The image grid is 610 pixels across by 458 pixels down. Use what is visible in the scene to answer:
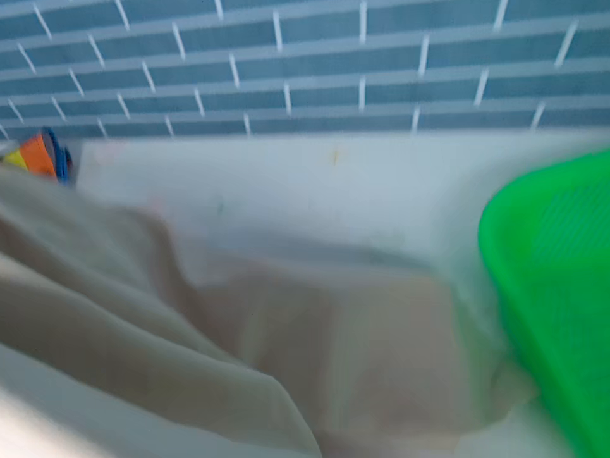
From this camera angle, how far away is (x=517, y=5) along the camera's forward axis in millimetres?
467

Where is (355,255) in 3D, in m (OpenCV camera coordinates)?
(0.047, 0.028, 0.461)

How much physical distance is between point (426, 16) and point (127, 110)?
1.324 ft

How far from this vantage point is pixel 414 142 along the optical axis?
55.3cm

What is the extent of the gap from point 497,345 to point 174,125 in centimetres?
48.9

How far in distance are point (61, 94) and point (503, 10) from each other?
56.6 centimetres

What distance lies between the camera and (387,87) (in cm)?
54.5

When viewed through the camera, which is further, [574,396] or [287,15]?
[287,15]

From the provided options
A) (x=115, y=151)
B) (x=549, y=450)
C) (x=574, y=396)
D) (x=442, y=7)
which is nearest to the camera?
(x=574, y=396)

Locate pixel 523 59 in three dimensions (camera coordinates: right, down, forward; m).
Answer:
(0.203, -0.150, 0.499)

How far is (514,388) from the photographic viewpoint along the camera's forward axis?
14.16 inches

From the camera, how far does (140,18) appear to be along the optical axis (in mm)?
525

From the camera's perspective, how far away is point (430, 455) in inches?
13.45

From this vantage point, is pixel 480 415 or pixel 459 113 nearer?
pixel 480 415

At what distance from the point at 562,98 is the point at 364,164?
0.642ft

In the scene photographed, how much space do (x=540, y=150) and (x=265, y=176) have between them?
0.291 metres

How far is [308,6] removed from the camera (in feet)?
1.625

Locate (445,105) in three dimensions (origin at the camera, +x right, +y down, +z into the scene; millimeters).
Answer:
(148, -124, 548)

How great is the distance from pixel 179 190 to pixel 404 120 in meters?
0.284

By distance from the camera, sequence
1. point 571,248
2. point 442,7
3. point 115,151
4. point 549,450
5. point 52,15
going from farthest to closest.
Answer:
point 115,151 → point 52,15 → point 442,7 → point 571,248 → point 549,450

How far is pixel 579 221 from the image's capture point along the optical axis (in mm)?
405

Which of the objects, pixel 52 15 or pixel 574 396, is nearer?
pixel 574 396

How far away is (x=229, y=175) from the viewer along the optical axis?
1.817ft
